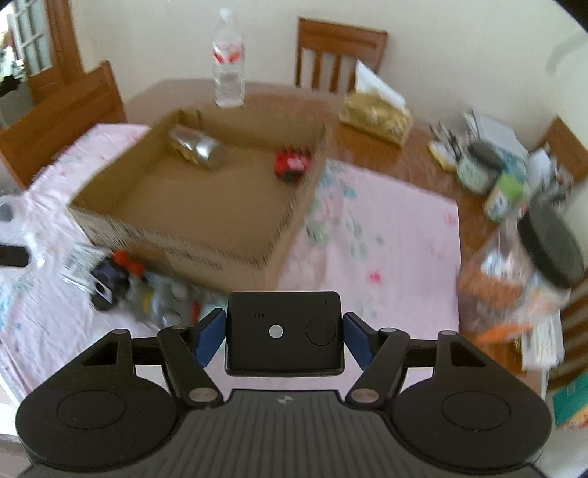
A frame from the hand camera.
Prompt: Please tell me the depth of point (258, 355) as seen from the camera.
Response: 5.1 in

Prompt: What distance separates point (401, 133) from the camera?
Response: 17.1 in

Prompt: I'm trying to tell which is farther from the camera, point (89, 73) or point (467, 158).
Response: Point (89, 73)

Prompt: What is the distance between point (401, 133) and point (458, 277), measured point to point?
Response: 11.4 in

Prompt: What's the depth of point (452, 300) in this frame?
Response: 10.7 in

Prompt: Tell me if point (458, 277) is nearer to the camera than 6.8 in. Yes or no?
Response: No

